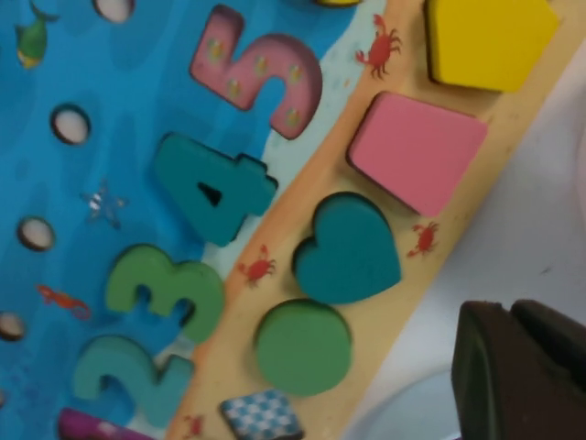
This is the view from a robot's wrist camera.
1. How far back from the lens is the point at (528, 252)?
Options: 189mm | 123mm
189mm
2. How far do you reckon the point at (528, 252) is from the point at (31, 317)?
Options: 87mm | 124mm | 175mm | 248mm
175mm
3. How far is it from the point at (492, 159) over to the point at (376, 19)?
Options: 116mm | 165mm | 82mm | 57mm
57mm
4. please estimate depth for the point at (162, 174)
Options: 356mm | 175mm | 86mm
175mm
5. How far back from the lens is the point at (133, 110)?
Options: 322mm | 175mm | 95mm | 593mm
175mm
